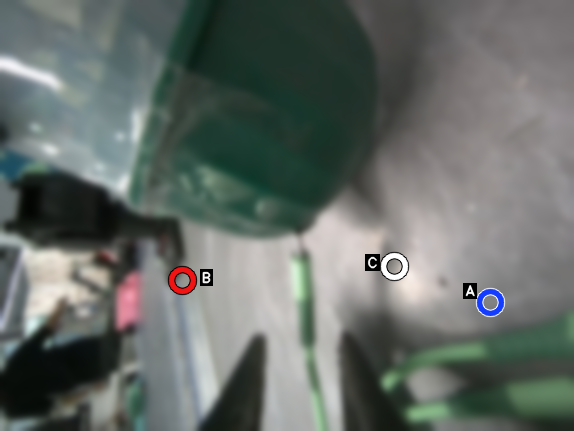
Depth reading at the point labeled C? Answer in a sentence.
Looking through the camera, the point labeled C is about 0.089 m away.

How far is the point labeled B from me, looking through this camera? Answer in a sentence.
The z-distance from the camera to the point labeled B is 0.333 m.

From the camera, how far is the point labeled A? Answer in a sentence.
In this image, the depth of the point labeled A is roughly 0.067 m.

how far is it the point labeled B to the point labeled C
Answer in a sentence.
Measured point to point, the point labeled B and the point labeled C are 0.309 m apart.

